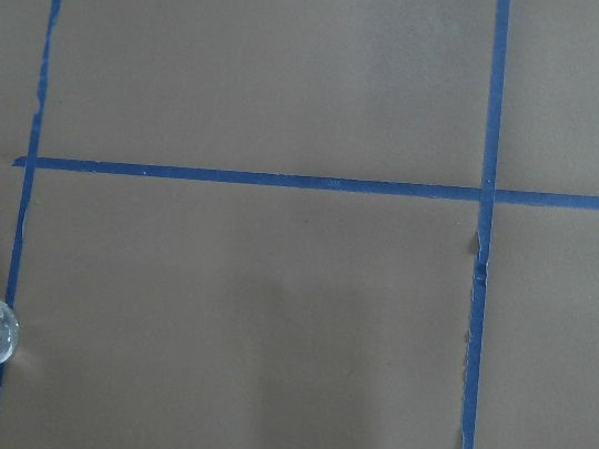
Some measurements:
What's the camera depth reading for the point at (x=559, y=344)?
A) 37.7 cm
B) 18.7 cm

A

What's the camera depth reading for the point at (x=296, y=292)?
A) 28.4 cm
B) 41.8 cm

B

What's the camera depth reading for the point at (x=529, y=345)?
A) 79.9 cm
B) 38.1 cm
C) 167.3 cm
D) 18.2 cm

B

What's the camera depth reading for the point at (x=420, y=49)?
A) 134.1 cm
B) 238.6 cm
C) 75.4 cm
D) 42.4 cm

D

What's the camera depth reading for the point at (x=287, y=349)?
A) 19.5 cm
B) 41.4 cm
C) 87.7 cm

B

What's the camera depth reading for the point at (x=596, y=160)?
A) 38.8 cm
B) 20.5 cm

A

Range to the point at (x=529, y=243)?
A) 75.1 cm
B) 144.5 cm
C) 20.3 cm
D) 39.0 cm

D

